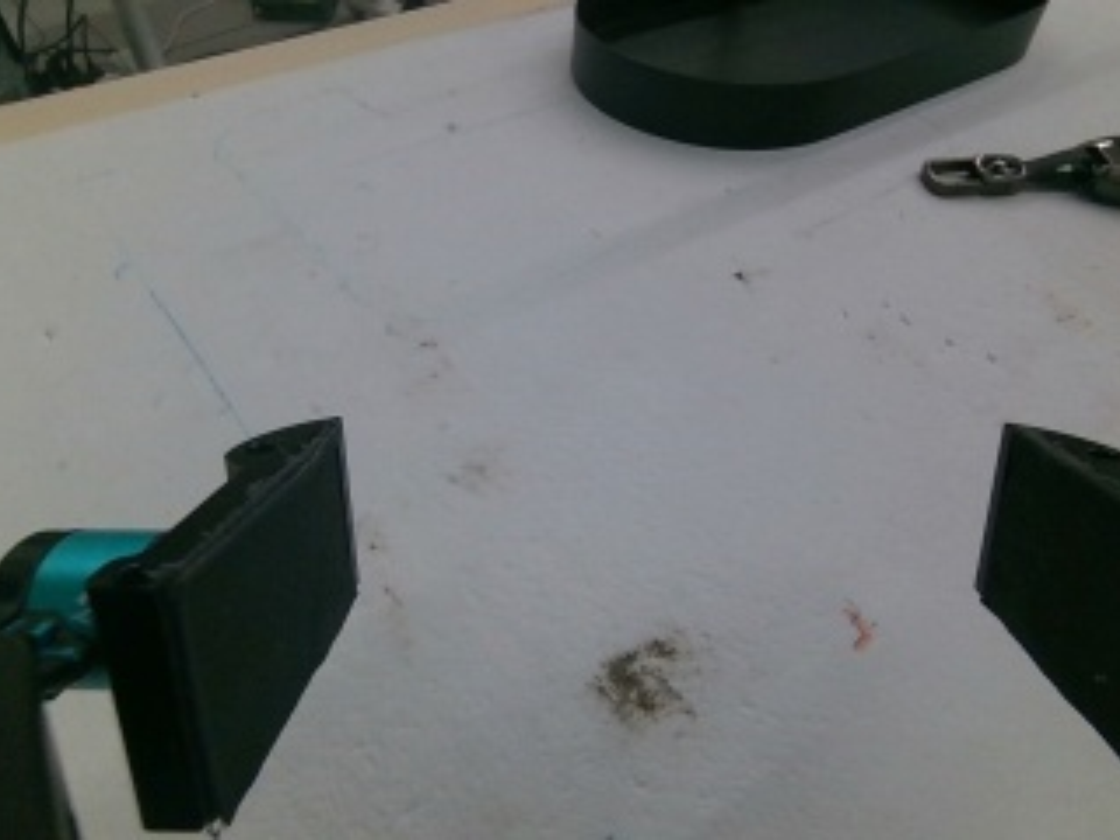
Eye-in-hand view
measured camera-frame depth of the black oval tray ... 41.3 cm
